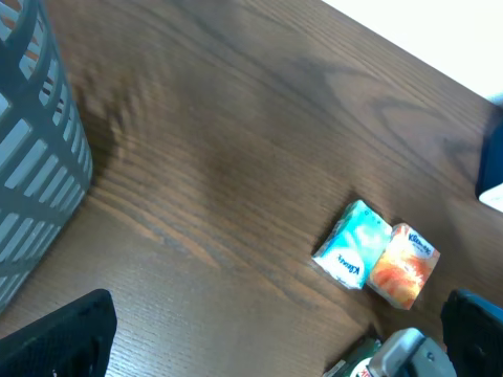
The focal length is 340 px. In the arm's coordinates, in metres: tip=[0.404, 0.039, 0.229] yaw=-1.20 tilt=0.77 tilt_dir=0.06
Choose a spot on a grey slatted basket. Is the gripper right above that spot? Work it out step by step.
Grey slatted basket: pixel (14, 148)
Where the gripper would land: (200, 289)
Gap right in the picture ≈ -0.116 m
Gap up in the picture ≈ 0.076 m
Picture right, in the arm's axes = (cos(yaw), sin(yaw)) = (cos(-1.20), sin(-1.20)) = (0.362, -0.932)
Picture up, in the arm's axes = (-sin(yaw), cos(yaw)) = (0.932, 0.362)
Move = gap right × picture right + gap up × picture up = -0.116 × (0.362, -0.932) + 0.076 × (0.932, 0.362) = (0.029, 0.136) m
Goal = tip + move = (0.404, 0.039) + (0.029, 0.136) = (0.433, 0.175) m
Length of the move = √(0.029² + 0.136²) = 0.139 m
Lined up (within 0.02 m)? 0.139 ≥ 0.02, so no
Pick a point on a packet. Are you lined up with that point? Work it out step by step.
Packet: pixel (349, 252)
Where the gripper would land: (200, 289)
Gap right in the picture ≈ 0.136 m
Gap up in the picture ≈ 0.035 m
Picture right, in the arm's axes = (cos(yaw), sin(yaw)) = (cos(-1.20), sin(-1.20)) = (0.362, -0.932)
Picture up, in the arm's axes = (-sin(yaw), cos(yaw)) = (0.932, 0.362)
Move = gap right × picture right + gap up × picture up = 0.136 × (0.362, -0.932) + 0.035 × (0.932, 0.362) = (0.082, -0.114) m
Goal = tip + move = (0.404, 0.039) + (0.082, -0.114) = (0.486, -0.075) m
Length of the move = √(0.082² + (-0.114)²) = 0.140 m
Lined up (within 0.02 m)? 0.140 ≥ 0.02, so no
